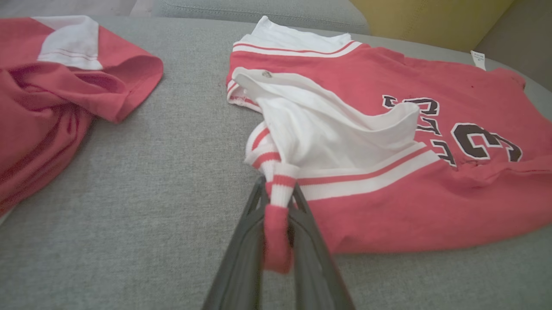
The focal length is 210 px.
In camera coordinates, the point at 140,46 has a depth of 9 in.
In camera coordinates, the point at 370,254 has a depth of 5 in.
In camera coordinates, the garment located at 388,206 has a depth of 5 in.
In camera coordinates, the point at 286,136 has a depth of 4 in.
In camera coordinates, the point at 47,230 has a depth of 4 in.
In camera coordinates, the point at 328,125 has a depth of 5 in.
